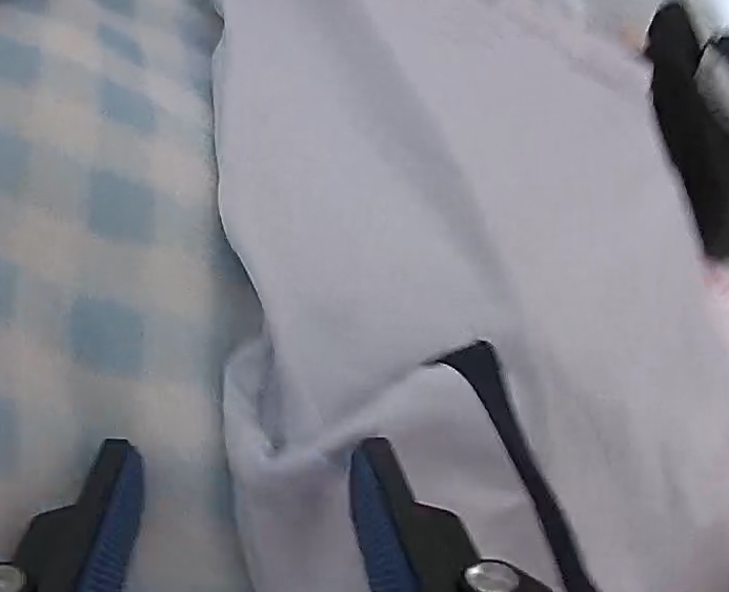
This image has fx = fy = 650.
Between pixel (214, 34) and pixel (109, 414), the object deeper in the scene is pixel (214, 34).
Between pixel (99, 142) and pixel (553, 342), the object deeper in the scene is pixel (553, 342).
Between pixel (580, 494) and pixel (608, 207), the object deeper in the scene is pixel (608, 207).
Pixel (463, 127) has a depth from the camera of 241 millimeters.
